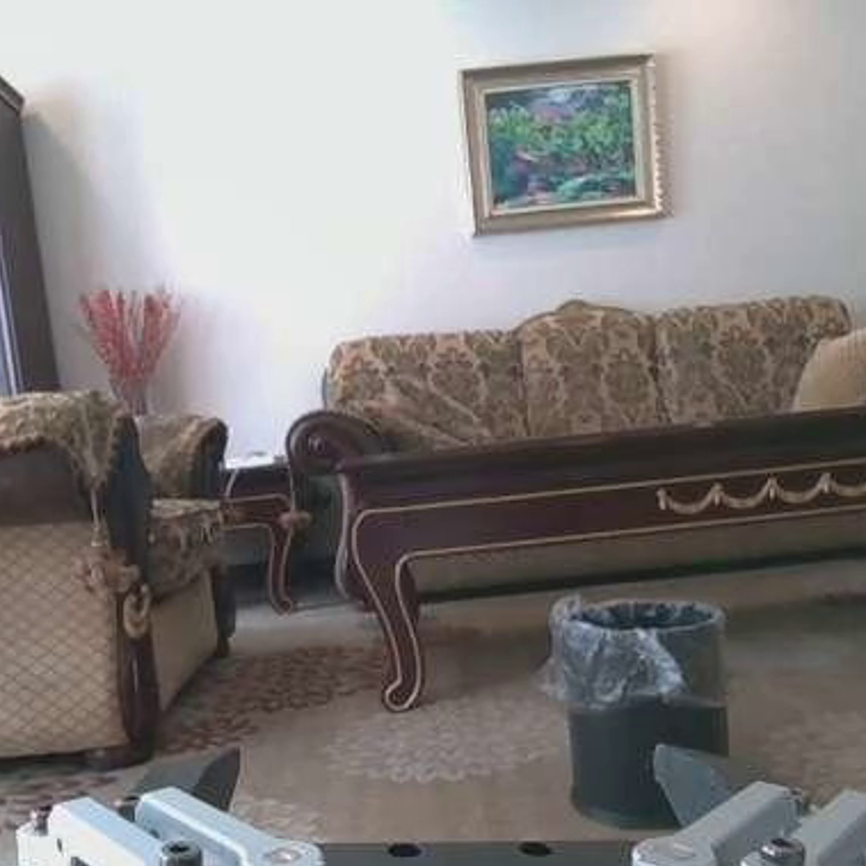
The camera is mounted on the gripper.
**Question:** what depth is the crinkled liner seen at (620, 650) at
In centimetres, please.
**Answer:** ~113.8 centimetres.

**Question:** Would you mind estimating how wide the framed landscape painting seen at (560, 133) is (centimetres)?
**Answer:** ~76.9 centimetres.

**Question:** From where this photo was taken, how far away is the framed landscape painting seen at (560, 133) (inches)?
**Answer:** ~143.0 inches.

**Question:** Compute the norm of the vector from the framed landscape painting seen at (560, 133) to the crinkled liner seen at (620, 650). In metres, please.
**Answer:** ~3.119 metres.

